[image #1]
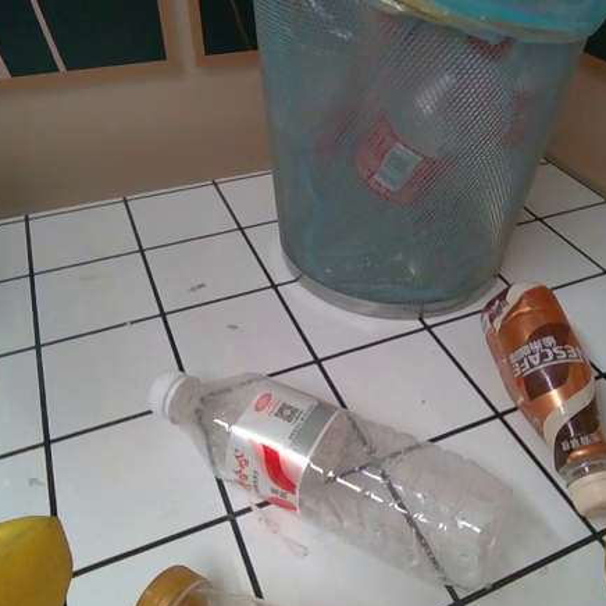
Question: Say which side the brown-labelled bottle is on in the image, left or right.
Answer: right

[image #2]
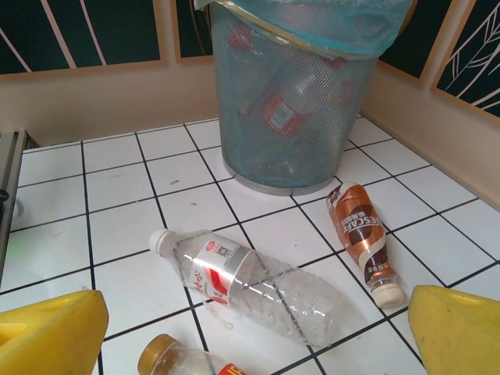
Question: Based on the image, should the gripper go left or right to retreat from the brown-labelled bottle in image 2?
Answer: left

